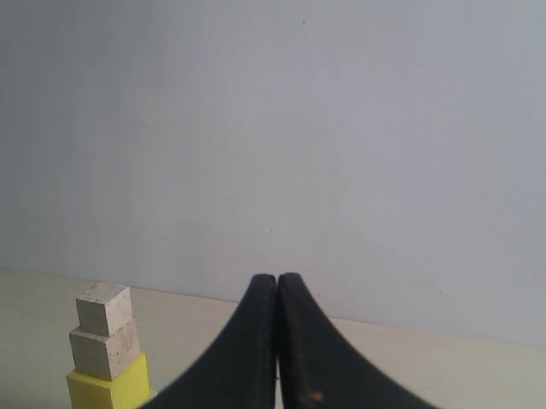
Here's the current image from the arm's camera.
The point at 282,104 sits 28.6 inches from the camera.
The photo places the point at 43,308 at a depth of 34.5 inches.
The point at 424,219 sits 28.1 inches from the camera.
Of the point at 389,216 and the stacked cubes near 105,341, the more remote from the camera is the point at 389,216.
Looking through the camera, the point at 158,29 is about 29.6 inches away.
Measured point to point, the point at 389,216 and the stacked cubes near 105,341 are 19.1 inches apart.
